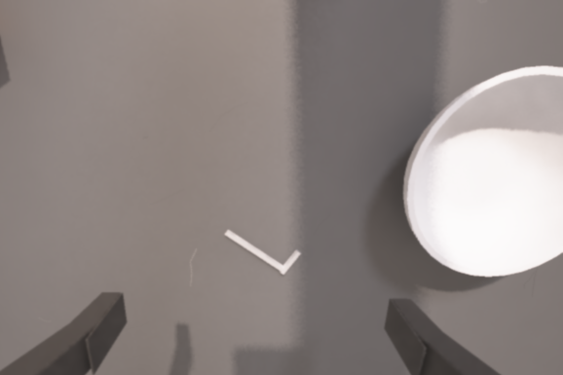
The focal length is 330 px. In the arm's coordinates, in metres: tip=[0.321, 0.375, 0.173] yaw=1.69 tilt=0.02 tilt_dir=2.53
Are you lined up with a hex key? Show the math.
Hex key: pixel (263, 255)
Where the gripper would land: (254, 237)
Offset right in the picture ≈ 0.006 m
Offset up in the picture ≈ -0.011 m
Picture right, in the arm's axes = (cos(yaw), sin(yaw)) = (cos(1.69), sin(1.69)) = (-0.119, 0.993)
Picture up, in the arm's axes = (-sin(yaw), cos(yaw)) = (-0.993, -0.119)
Move = offset right * picture right + offset up * picture up = 0.006 * (-0.119, 0.993) + (-0.011) * (-0.993, -0.119) = (0.010, 0.007) m
Goal = tip + move = (0.321, 0.375) + (0.010, 0.007) = (0.331, 0.382) m
Length of the move = sqrt(0.010^2 + 0.007^2) = 0.012 m
Lined up (within 0.02 m)? 0.012 < 0.02, so yes
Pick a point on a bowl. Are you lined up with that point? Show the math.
Bowl: pixel (492, 175)
Where the gripper would land: (254, 237)
Offset right in the picture ≈ 0.133 m
Offset up in the picture ≈ 0.040 m
Picture right, in the arm's axes = (cos(yaw), sin(yaw)) = (cos(1.69), sin(1.69)) = (-0.119, 0.993)
Picture up, in the arm's axes = (-sin(yaw), cos(yaw)) = (-0.993, -0.119)
Move = offset right * picture right + offset up * picture up = 0.133 * (-0.119, 0.993) + 0.040 * (-0.993, -0.119) = (-0.056, 0.127) m
Goal = tip + move = (0.321, 0.375) + (-0.056, 0.127) = (0.265, 0.502) m
Length of the move = sqrt((-0.056)^2 + 0.127^2) = 0.139 m
Lined up (within 0.02 m)? 0.139 >= 0.02, so no
